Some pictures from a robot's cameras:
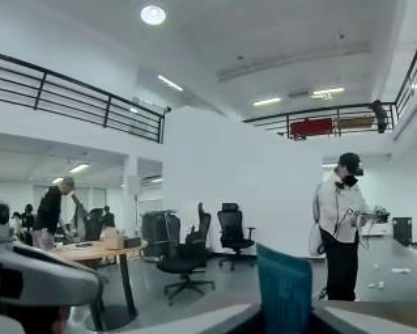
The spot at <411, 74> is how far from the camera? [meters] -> Roughly 2.43 m.
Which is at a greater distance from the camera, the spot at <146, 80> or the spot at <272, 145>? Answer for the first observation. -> The spot at <146, 80>.
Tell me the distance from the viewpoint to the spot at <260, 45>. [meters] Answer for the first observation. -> Roughly 5.75 m.
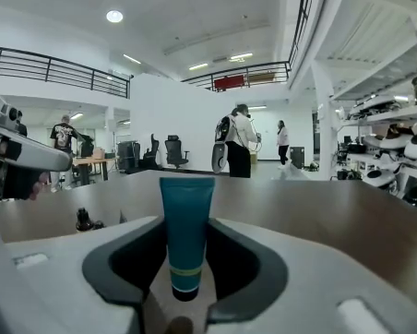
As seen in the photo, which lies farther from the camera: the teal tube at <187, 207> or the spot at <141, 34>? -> The spot at <141, 34>.
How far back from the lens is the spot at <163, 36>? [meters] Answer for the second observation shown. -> Roughly 4.40 m.
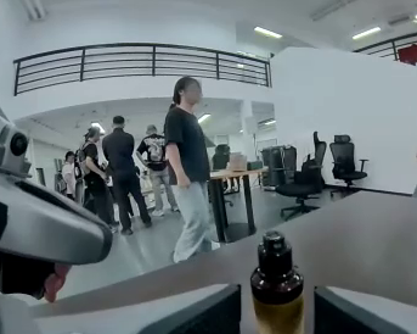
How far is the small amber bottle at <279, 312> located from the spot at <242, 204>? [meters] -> Roughly 3.33 m.
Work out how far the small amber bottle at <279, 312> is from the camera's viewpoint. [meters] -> Roughly 0.08 m.
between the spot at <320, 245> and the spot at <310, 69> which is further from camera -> The spot at <310, 69>.
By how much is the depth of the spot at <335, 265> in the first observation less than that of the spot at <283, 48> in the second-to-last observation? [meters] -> 3.16 m.
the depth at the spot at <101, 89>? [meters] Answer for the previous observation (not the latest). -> Roughly 3.66 m.
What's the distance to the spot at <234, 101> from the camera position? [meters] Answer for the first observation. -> Roughly 8.58 m.
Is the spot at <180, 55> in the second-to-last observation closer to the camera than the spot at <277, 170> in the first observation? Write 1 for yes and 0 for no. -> 0
